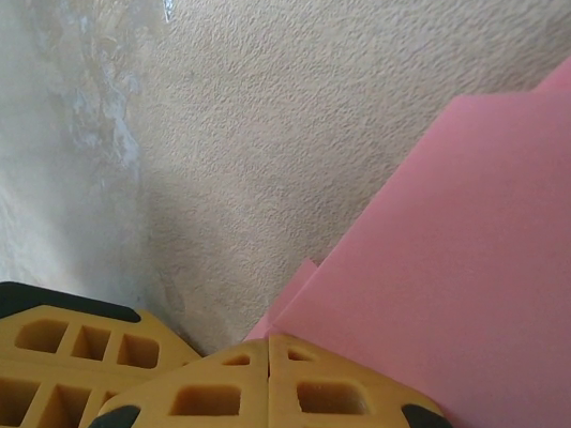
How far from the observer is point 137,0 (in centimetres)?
8.9

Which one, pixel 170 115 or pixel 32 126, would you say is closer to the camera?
pixel 170 115

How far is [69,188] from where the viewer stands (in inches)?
5.83

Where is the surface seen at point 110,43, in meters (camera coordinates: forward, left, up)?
(0.101, 0.043, 0.042)

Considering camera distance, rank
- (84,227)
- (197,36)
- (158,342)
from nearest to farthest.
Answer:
(197,36) < (158,342) < (84,227)

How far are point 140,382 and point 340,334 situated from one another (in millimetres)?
53

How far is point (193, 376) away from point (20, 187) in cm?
15.9

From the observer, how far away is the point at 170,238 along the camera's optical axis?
0.364ft

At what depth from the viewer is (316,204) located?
0.074m

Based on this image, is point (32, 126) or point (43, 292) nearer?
point (43, 292)

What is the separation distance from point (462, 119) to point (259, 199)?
1.64 inches

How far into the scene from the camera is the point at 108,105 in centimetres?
11.1

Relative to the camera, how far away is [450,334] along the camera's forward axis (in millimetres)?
61

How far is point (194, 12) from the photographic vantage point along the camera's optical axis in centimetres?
7.9

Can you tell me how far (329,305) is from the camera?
7.7 centimetres

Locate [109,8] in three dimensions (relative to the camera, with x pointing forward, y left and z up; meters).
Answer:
(0.097, 0.042, 0.049)

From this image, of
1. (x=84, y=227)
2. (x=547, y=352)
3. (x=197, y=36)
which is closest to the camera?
(x=547, y=352)

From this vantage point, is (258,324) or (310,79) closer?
(310,79)

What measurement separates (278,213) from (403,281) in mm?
27

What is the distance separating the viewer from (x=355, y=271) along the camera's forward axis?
7.1 cm

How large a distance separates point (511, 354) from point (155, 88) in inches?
3.35

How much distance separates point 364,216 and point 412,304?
0.015 m

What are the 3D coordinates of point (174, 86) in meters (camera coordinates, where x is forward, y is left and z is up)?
(0.090, 0.024, 0.028)
